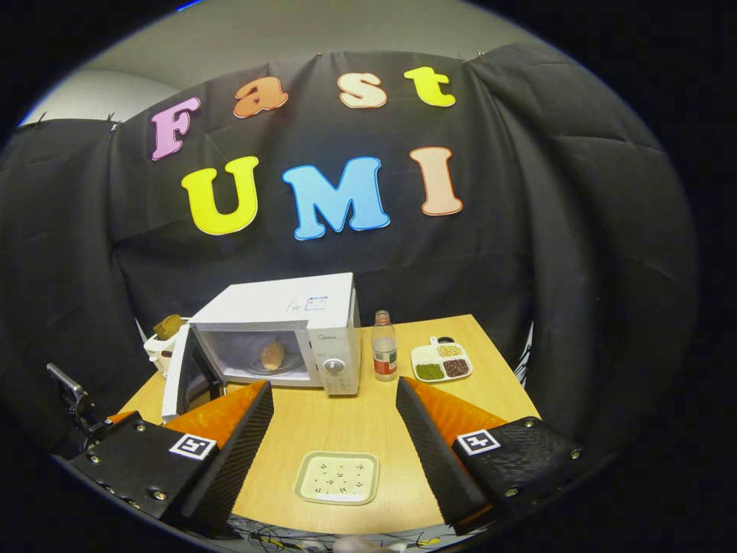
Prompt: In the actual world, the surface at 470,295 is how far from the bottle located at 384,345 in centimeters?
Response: ~55.5cm

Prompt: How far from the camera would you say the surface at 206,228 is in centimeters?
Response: ~76.5cm

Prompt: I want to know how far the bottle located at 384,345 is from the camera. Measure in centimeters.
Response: ~55.3cm

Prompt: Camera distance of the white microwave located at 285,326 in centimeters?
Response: ~48.0cm

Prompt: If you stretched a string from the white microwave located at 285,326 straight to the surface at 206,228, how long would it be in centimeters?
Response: ~61.7cm

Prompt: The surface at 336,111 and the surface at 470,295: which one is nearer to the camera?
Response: The surface at 336,111

